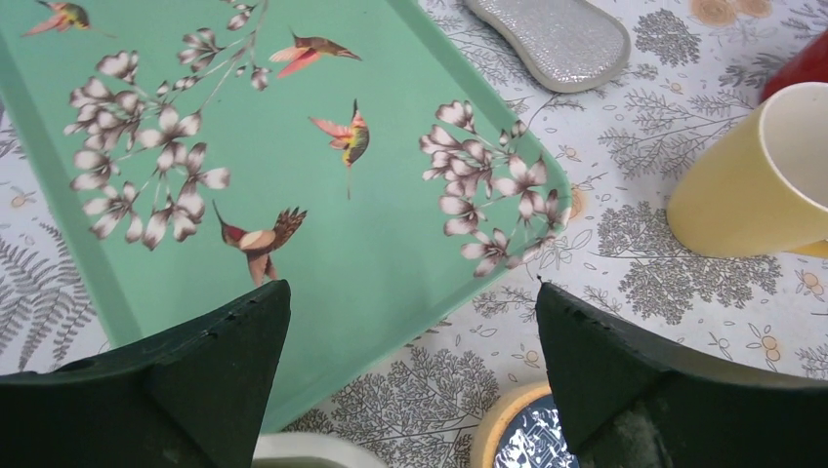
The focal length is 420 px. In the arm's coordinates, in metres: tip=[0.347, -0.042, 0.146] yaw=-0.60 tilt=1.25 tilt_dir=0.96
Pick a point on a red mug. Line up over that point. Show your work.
Red mug: pixel (806, 68)
Where the gripper would land: (406, 338)
Error right in the picture ≈ 0.284 m
Error up in the picture ≈ 0.186 m
Picture right, in the arm's axes = (cos(yaw), sin(yaw)) = (cos(-0.60), sin(-0.60)) = (0.825, -0.565)
Picture up, in the arm's axes = (-sin(yaw), cos(yaw)) = (0.565, 0.825)
Move = error right × picture right + error up × picture up = 0.284 × (0.825, -0.565) + 0.186 × (0.565, 0.825) = (0.339, -0.007) m
Target = tip + move = (0.347, -0.042) + (0.339, -0.007) = (0.686, -0.049) m
Distance to move = √(0.339² + (-0.007)²) = 0.339 m
Lined up before moving (within 0.02 m)? 0.339 ≥ 0.02, so no
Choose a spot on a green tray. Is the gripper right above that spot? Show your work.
Green tray: pixel (199, 136)
Where the gripper would land: (406, 338)
Error right in the picture ≈ -0.157 m
Error up in the picture ≈ 0.150 m
Picture right, in the arm's axes = (cos(yaw), sin(yaw)) = (cos(-0.60), sin(-0.60)) = (0.825, -0.565)
Picture up, in the arm's axes = (-sin(yaw), cos(yaw)) = (0.565, 0.825)
Move = error right × picture right + error up × picture up = -0.157 × (0.825, -0.565) + 0.150 × (0.565, 0.825) = (-0.045, 0.212) m
Target = tip + move = (0.347, -0.042) + (-0.045, 0.212) = (0.302, 0.170) m
Distance to move = √((-0.045)² + 0.212²) = 0.217 m
Lined up (within 0.02 m)? 0.217 ≥ 0.02, so no
